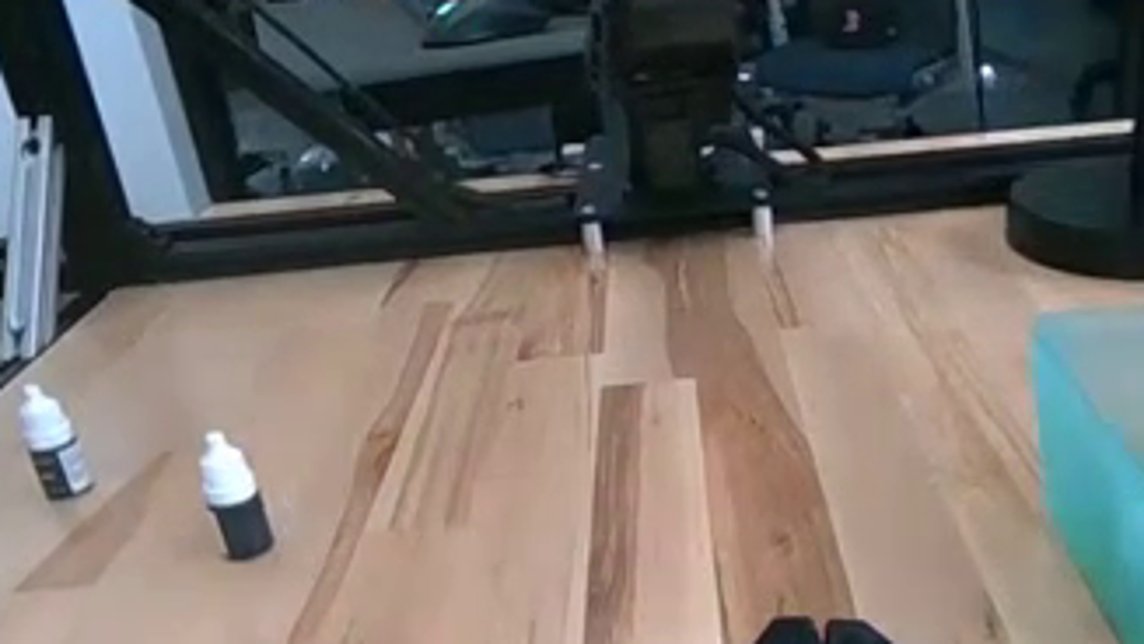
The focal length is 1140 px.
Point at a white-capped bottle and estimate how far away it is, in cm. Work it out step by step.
Pixel: (47, 428)
Opposite edges: (30, 385), (72, 496)
Size in the image = sqrt((72 - 30)^2 + (496 - 385)^2) = 119 px
Physical size: about 4.9 cm
Depth = focal length * physical size / size in the image = 1140 * 4.9 / 119 = 46.9 cm
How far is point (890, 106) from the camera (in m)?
3.259
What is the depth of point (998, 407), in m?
0.486
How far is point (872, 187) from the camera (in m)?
0.744
